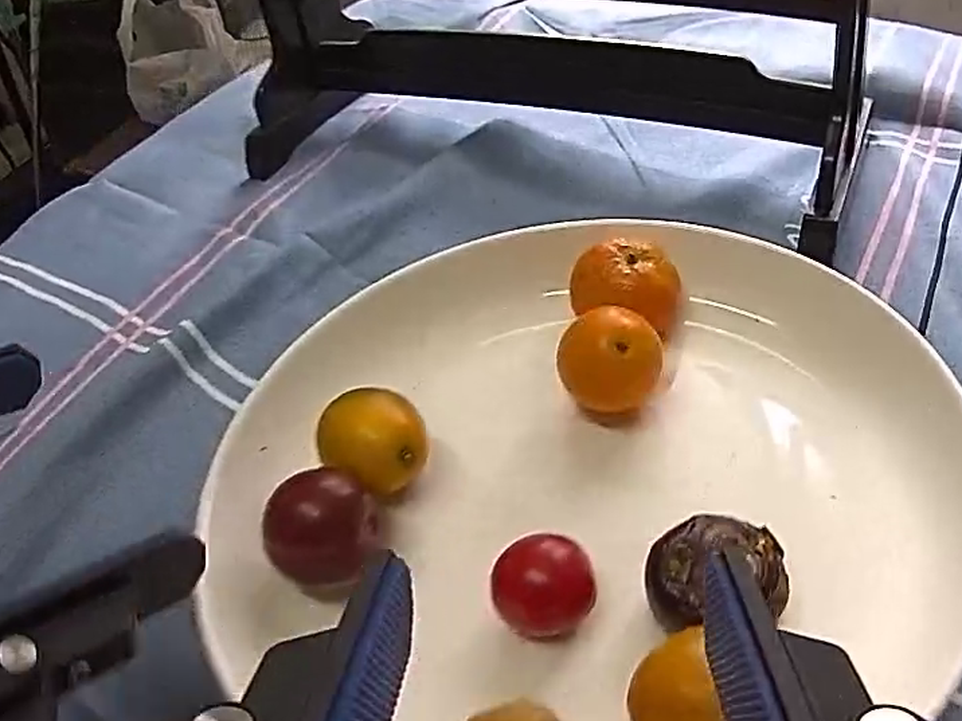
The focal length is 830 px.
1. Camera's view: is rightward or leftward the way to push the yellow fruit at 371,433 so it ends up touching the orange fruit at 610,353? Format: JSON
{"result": "rightward"}
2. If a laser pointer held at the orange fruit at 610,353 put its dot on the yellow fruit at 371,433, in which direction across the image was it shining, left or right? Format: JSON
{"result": "left"}
